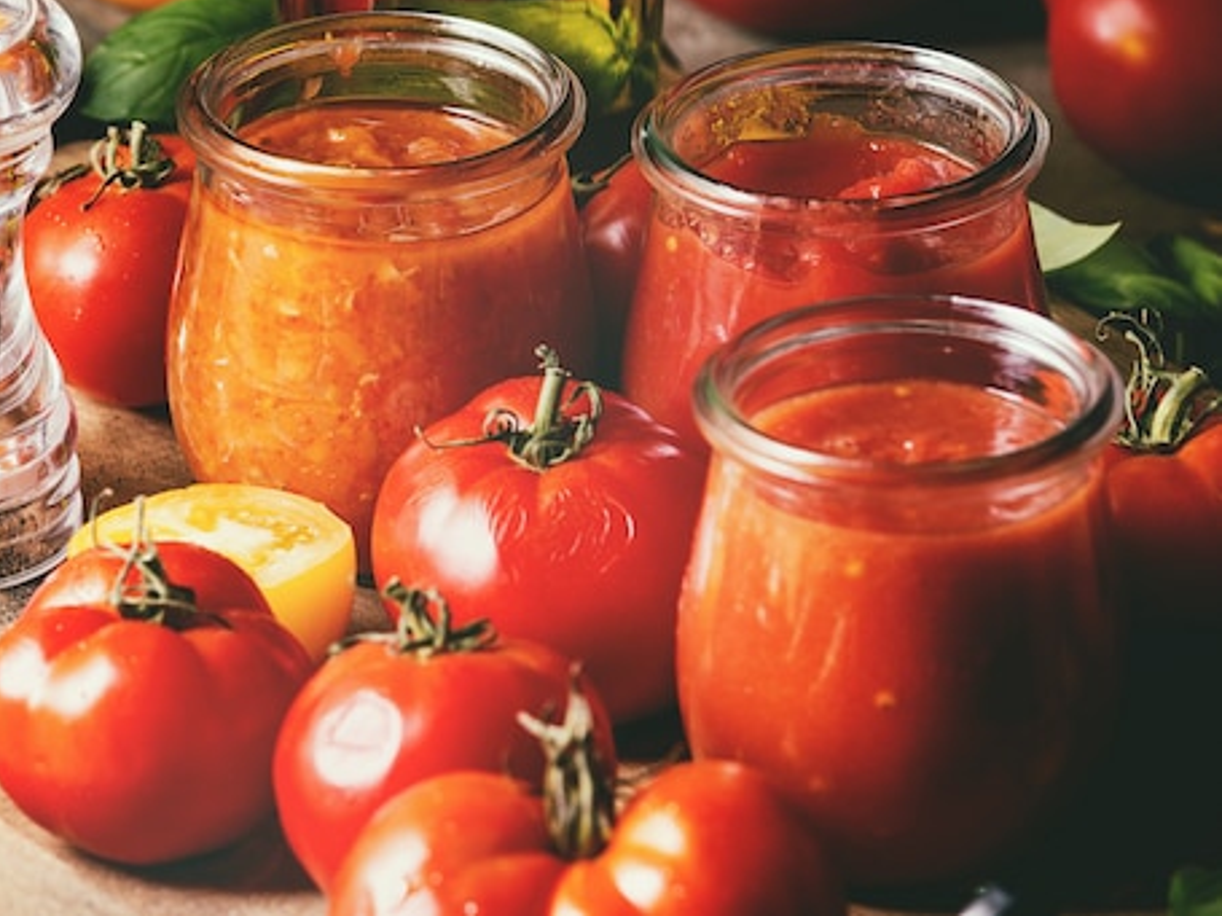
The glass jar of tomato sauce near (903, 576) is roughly 67 millimetres across.
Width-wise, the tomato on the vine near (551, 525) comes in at 54 millimetres.
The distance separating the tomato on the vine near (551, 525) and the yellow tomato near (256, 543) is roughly 59 millimetres.
